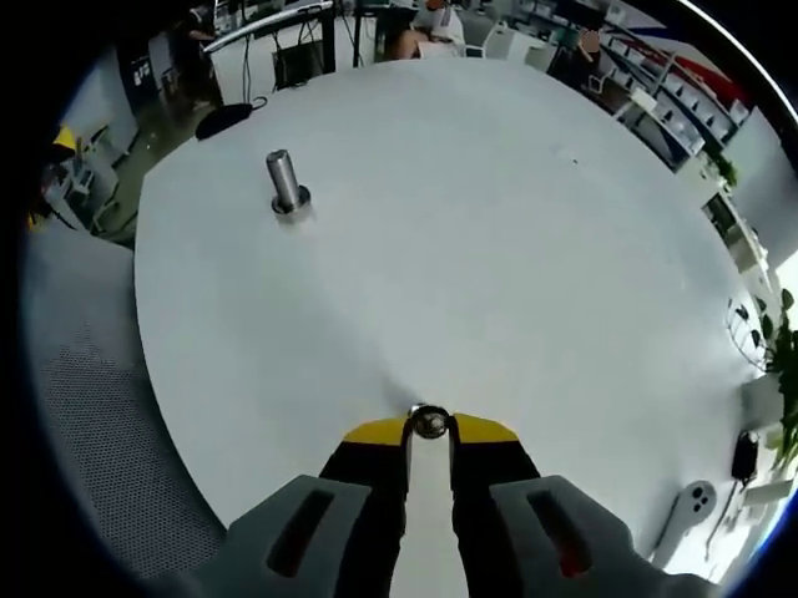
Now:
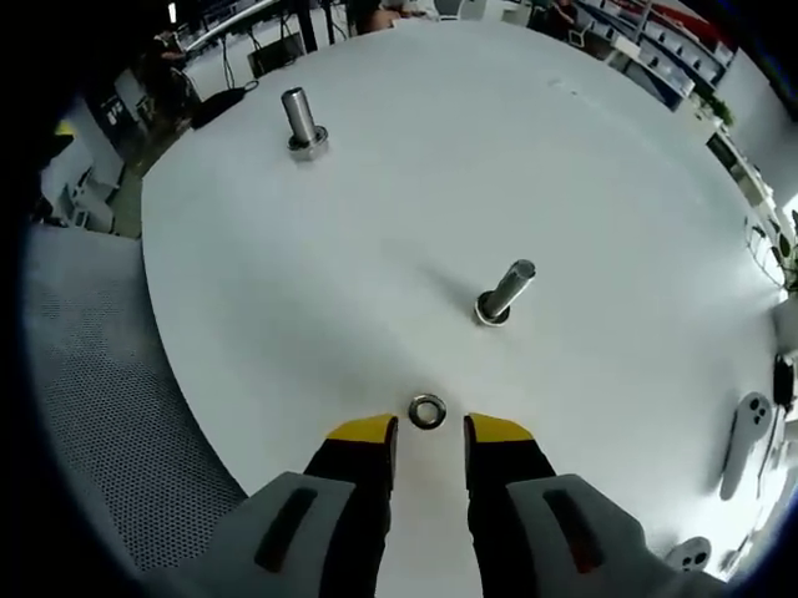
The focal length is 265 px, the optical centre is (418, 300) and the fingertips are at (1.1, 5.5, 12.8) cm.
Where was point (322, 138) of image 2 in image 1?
[305, 202]
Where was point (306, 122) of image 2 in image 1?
[290, 186]
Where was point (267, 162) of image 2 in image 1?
[250, 217]
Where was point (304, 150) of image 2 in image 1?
[287, 214]
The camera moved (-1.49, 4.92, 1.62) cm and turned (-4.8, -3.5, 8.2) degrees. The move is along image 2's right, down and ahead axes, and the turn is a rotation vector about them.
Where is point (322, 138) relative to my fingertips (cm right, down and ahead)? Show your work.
In image 1: (305, 202)
Lens distortion: too large to triangulate
Depth ≈ 17.6 cm
Right of the camera ≈ -7.8 cm
Down from the camera ≈ -13.2 cm
From the fingertips = (right, down, depth) − fingertips = (-7.8, -13.2, 17.6) − (1.1, 5.5, 12.8) = (-8.9, -18.7, 4.8) cm
Between the fingers? no
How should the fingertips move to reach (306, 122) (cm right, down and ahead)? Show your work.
In image 1: (290, 186)
Lens distortion: too large to triangulate
Depth ≈ 15.7 cm
Right of the camera ≈ -8.7 cm
Down from the camera ≈ -13.8 cm
From the fingertips = (right, down, depth) − fingertips = (-8.7, -13.8, 15.7) − (1.1, 5.5, 12.8) = (-9.8, -19.3, 2.9) cm
Between the fingers? no
